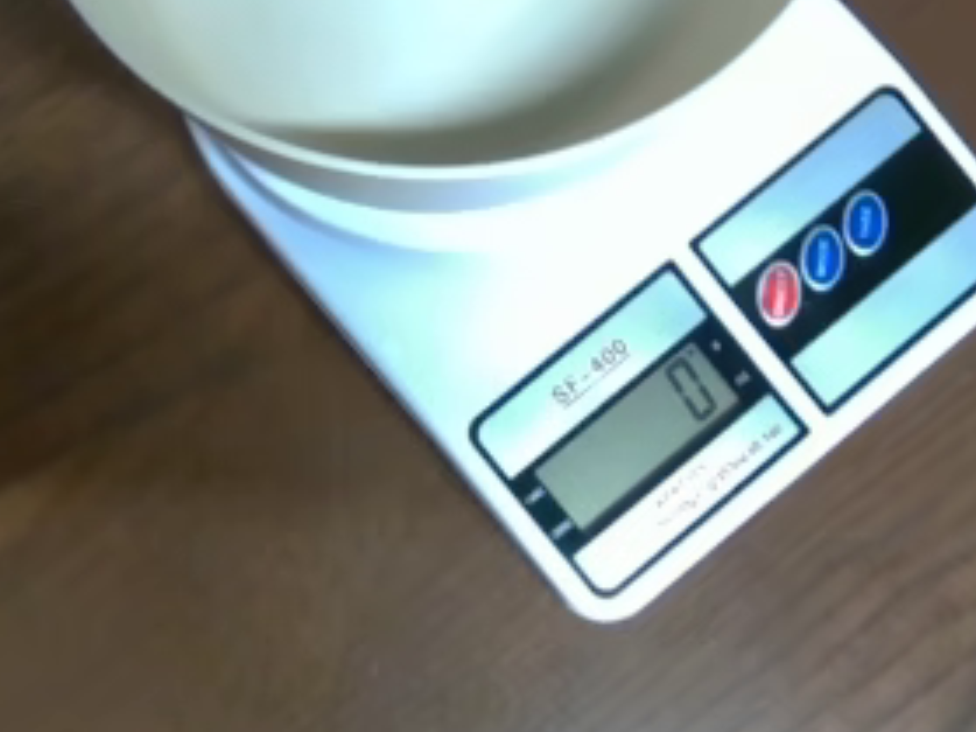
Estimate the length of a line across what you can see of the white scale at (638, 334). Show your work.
Real span ≈ 15.3 cm
Edge pixels: (393, 388), (848, 11)
Span in pixels = √((848 - 393)² + (388 - 11)²) = 591 px
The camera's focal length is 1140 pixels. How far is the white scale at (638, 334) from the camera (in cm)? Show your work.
Distance from the camera = focal length × real span / span in pixels = 1140 × 15.3 / 591 = 29.5 cm
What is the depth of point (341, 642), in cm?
29.8
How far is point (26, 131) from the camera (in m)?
0.320
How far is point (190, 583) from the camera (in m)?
0.301
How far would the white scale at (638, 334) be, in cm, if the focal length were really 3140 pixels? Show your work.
Distance from the camera = focal length × real span / span in pixels = 3140 × 15.3 / 591 = 81.3 cm
